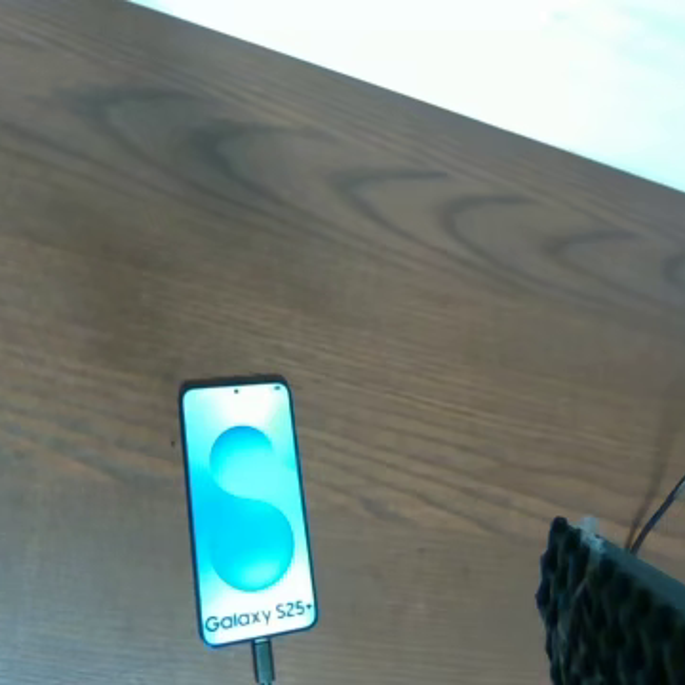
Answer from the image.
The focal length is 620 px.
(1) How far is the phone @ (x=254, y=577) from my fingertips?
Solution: About 31 cm.
